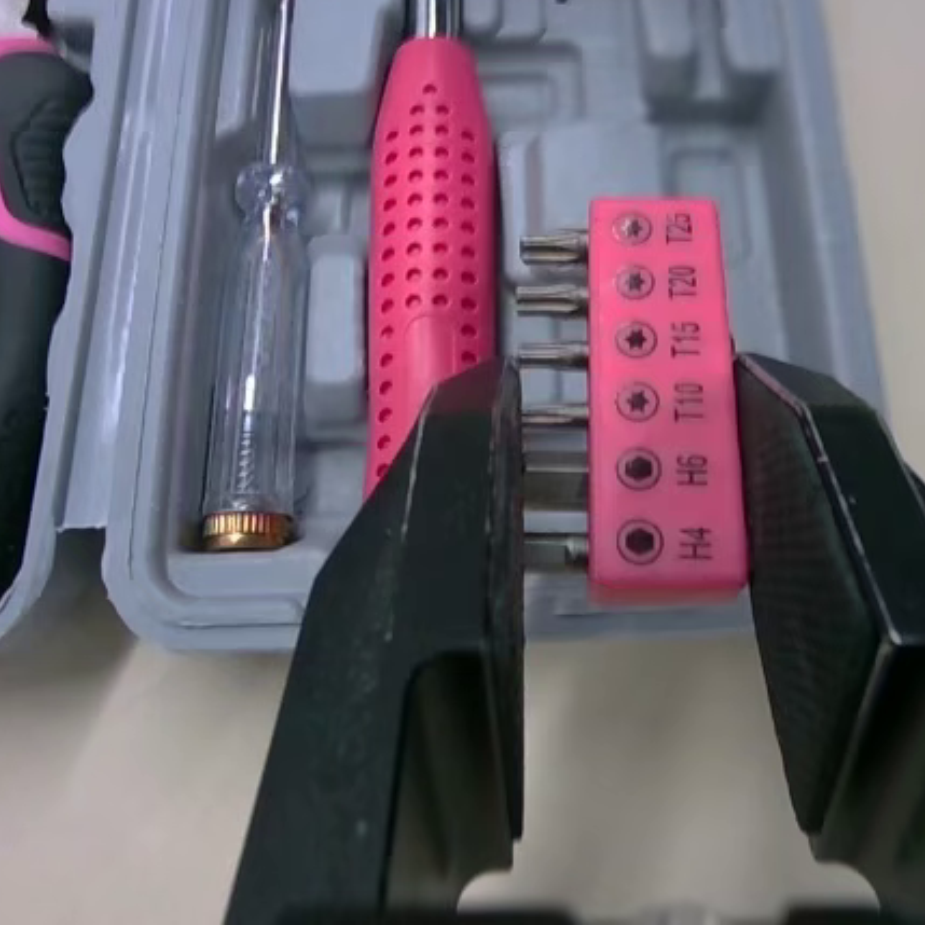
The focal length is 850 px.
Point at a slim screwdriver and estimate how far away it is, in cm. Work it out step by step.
Pixel: (432, 257)
Edge pixels: (372, 191), (495, 193)
Apparent size = sqrt((495 - 372)**2 + (193 - 191)**2) = 123 px
Actual size ~ 2.0 cm
Distance = focal length * actual size / apparent size = 850 * 2.0 / 123 = 13.8 cm
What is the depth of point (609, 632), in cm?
11.3
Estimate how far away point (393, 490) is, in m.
0.07
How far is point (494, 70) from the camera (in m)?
0.16
